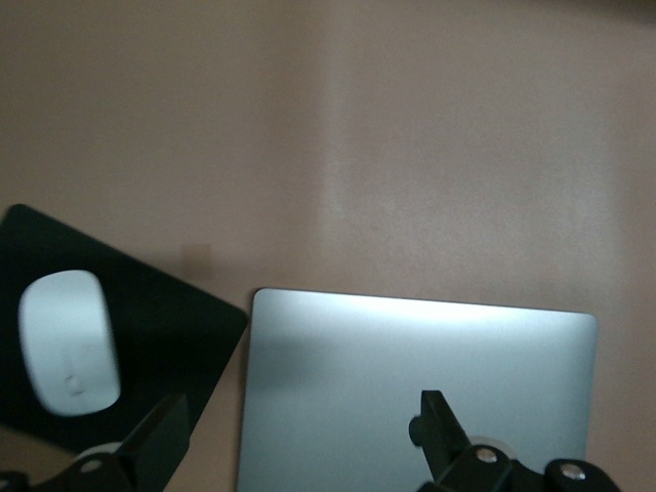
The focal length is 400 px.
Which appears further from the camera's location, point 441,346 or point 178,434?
point 441,346

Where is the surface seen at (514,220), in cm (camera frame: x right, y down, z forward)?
(16.2, -2.6, 35.0)

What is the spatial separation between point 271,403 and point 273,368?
29mm

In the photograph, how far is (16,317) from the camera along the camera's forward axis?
30.8cm

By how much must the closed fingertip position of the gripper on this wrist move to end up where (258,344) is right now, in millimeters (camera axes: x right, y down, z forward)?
(-48, 14, 158)

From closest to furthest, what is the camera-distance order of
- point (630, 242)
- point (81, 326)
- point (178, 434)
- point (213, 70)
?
point (178, 434)
point (81, 326)
point (213, 70)
point (630, 242)

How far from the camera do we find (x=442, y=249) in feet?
1.13

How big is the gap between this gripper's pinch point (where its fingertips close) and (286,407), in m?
0.18

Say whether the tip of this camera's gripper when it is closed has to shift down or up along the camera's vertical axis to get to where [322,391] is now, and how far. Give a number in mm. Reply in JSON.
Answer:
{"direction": "down", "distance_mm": 54}

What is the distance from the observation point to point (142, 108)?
31.6 cm

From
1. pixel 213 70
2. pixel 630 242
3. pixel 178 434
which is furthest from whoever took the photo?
pixel 630 242

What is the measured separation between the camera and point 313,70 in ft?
1.08

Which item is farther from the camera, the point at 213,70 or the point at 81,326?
the point at 213,70

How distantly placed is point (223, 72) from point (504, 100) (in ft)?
0.79

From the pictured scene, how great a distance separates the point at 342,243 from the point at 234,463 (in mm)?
204

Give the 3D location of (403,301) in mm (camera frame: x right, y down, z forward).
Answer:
(61, 43, 335)

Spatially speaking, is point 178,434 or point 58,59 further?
point 58,59

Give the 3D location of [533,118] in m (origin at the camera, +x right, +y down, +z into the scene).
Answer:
(0.180, -0.117, 0.350)

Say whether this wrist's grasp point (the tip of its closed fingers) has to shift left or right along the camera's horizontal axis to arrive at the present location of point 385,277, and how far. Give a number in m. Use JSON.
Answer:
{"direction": "right", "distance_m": 0.057}

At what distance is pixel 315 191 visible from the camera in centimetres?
33.2

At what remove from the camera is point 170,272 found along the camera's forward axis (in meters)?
0.32

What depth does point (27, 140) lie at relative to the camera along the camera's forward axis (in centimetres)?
30.8

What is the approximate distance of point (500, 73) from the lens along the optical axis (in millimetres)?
347

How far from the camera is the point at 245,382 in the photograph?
0.33m

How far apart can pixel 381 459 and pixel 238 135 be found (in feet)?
0.97

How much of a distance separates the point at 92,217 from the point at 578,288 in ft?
1.38

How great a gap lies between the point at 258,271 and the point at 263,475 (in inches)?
6.61
